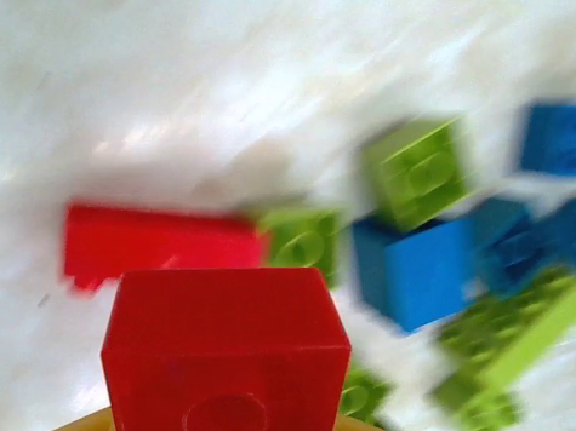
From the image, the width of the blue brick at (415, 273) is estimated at 42 mm.
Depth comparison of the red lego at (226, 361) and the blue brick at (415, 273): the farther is the blue brick.
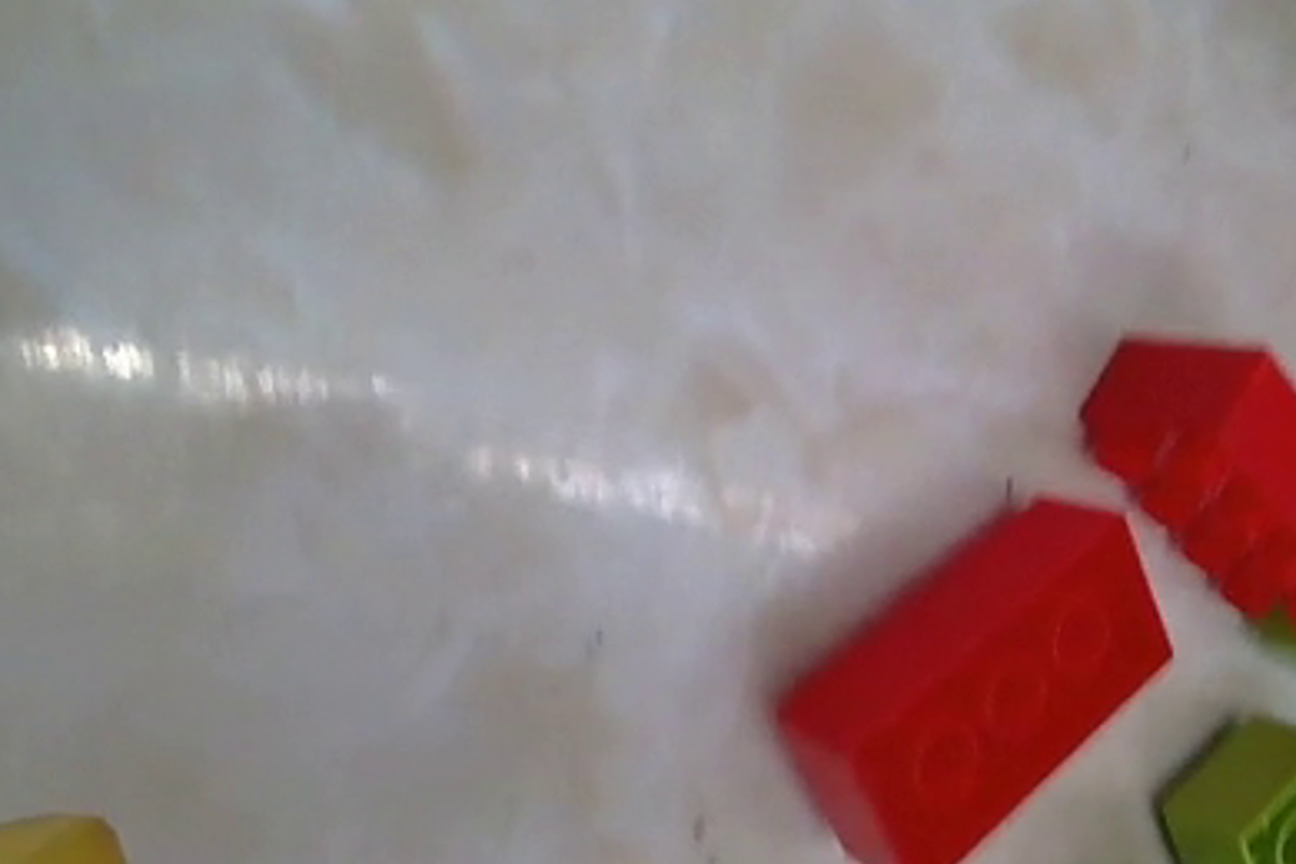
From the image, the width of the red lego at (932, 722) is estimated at 37 mm.
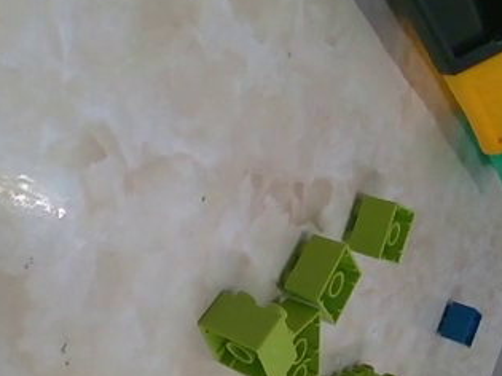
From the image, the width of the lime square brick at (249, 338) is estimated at 43 mm.
